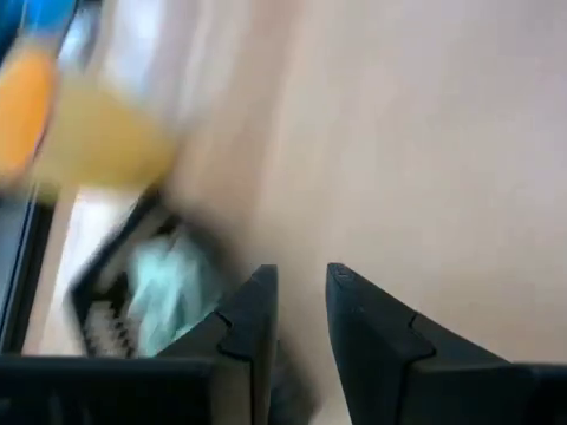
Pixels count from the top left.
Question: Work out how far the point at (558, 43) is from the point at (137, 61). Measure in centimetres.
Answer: Best guess: 29.5cm.

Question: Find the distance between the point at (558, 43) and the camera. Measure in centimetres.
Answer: Approximately 17.5cm.

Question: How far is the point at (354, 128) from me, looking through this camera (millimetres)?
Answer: Somewhere near 216mm.

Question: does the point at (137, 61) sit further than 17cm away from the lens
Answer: yes

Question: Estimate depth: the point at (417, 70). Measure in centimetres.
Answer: I'd estimate 20.3cm.

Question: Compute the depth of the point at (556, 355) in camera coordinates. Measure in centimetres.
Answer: Depth: 15.9cm.

